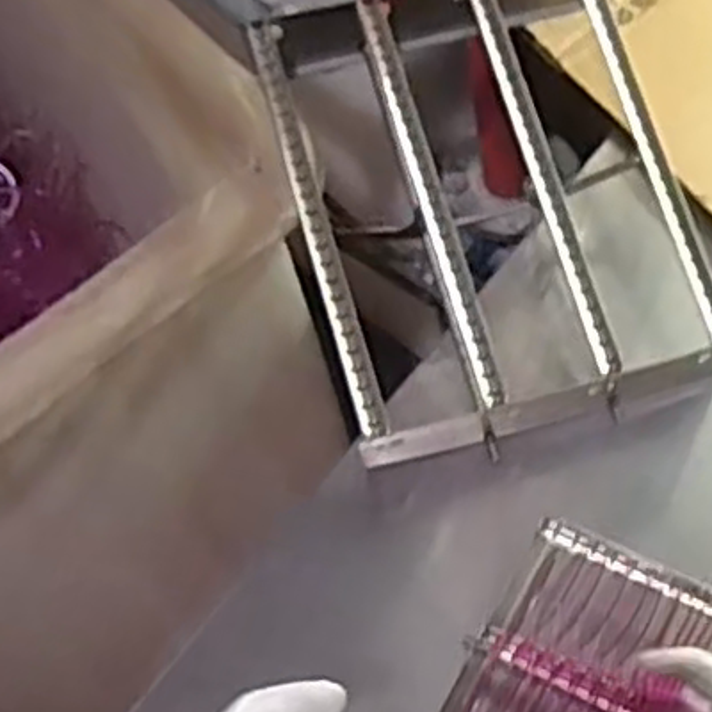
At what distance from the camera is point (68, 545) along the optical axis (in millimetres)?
960

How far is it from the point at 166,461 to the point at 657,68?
50.6cm

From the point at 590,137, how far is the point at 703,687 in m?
0.498

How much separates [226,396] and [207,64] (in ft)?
0.861

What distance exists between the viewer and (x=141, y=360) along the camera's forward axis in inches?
34.44

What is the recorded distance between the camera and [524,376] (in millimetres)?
742

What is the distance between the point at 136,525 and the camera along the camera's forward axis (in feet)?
3.308

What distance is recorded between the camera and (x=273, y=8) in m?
0.864

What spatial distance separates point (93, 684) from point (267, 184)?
1.805 ft

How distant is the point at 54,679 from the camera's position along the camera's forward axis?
1052mm

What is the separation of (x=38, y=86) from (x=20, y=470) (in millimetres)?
791

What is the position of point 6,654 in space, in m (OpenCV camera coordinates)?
(-0.289, 0.253, 0.988)

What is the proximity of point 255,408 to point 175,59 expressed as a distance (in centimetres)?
28.9

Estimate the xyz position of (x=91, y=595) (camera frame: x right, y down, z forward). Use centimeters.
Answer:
(-22.7, 21.2, 102.2)

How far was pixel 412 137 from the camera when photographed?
747 mm

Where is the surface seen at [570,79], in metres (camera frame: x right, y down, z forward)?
(0.165, -0.210, 0.871)

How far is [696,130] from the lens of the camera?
2.672 ft

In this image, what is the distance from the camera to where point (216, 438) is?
1.002 metres
